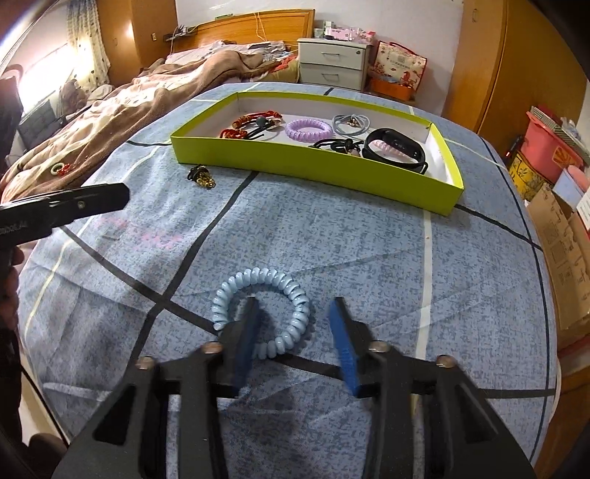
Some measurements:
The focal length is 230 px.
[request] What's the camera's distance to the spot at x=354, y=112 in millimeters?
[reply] 257 millimetres
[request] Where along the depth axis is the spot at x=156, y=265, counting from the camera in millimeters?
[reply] 136 millimetres
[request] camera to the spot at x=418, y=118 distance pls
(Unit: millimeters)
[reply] 231 millimetres
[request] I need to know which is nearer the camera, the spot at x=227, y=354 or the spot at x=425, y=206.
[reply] the spot at x=227, y=354
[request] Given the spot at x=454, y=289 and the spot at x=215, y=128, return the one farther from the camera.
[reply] the spot at x=215, y=128
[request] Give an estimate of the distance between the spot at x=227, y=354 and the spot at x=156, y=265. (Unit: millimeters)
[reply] 97 millimetres
